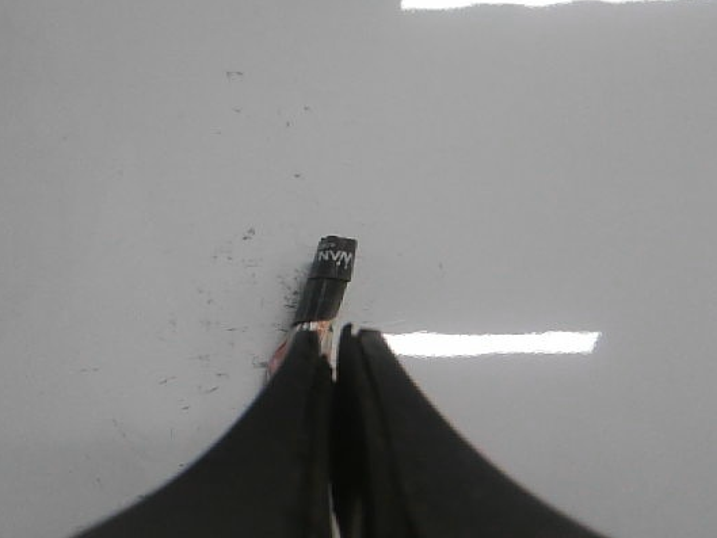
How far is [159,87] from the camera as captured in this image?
0.357 meters

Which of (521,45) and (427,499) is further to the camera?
(521,45)

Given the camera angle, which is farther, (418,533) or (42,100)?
(42,100)

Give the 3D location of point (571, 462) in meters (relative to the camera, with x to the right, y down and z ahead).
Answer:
(0.104, 0.094, 0.336)

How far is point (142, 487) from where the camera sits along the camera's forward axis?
32.4 centimetres

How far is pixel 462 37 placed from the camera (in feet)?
1.215

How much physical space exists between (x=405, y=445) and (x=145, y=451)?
275mm

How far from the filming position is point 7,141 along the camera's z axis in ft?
1.145

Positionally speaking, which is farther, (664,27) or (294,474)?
(664,27)

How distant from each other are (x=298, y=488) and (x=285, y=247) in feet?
0.919

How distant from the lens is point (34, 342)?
33.4 centimetres

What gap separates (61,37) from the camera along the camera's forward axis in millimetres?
359

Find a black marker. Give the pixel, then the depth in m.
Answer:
(328, 278), 0.325 m

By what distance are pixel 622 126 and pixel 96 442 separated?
318 mm

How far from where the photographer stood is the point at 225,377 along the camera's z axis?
33.5 cm

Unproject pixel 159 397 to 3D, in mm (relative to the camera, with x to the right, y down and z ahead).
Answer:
(-98, 63, 332)

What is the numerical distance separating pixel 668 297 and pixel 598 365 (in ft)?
0.171

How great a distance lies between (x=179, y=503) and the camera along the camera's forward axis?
6.6 cm
